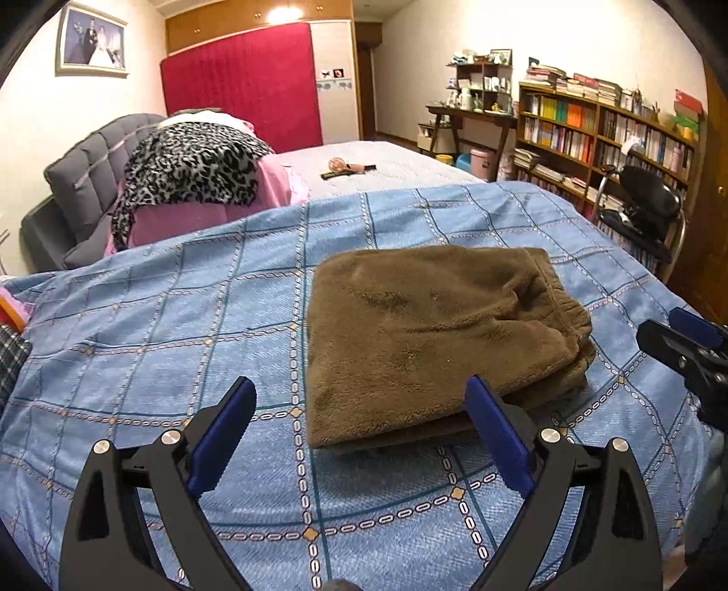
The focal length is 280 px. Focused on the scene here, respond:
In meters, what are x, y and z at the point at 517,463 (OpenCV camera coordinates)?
(0.047, 0.049, 0.064)

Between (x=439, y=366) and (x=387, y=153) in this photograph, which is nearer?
(x=439, y=366)

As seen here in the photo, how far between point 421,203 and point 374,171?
1063 millimetres

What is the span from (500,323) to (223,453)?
256 millimetres

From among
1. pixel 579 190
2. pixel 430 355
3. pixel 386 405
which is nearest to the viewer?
pixel 386 405

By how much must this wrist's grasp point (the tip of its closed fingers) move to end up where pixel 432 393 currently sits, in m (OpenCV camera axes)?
(0.058, 0.040, 0.080)

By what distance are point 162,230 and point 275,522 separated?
3.088ft

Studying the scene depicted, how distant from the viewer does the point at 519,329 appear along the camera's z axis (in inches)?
9.69

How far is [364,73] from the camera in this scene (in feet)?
14.53

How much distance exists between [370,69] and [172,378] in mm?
6452

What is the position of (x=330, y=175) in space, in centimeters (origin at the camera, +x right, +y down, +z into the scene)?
(-16.7, -69.3, 144.3)

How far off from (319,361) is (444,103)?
11.604ft

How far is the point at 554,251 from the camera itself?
462 millimetres

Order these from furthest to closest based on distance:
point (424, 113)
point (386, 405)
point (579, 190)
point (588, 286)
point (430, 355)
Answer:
point (424, 113)
point (579, 190)
point (588, 286)
point (430, 355)
point (386, 405)

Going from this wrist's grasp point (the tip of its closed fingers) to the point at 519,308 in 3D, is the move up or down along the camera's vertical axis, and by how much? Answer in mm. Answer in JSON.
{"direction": "up", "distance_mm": 26}

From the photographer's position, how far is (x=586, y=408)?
22.4 cm

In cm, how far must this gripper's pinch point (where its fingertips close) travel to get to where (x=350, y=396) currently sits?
9.4

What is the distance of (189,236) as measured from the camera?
514 mm

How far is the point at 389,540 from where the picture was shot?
164 millimetres

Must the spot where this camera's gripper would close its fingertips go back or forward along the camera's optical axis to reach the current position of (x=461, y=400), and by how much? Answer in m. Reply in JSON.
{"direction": "forward", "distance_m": 0.072}

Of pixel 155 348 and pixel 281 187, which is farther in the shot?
pixel 281 187

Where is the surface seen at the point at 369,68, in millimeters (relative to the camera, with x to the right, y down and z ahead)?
(197, -4848, 4395)

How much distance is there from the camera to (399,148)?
2.06 meters

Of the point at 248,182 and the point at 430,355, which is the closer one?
the point at 430,355

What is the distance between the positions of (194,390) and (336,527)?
0.23 meters

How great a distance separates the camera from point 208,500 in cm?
18.6

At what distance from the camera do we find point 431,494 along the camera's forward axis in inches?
7.69
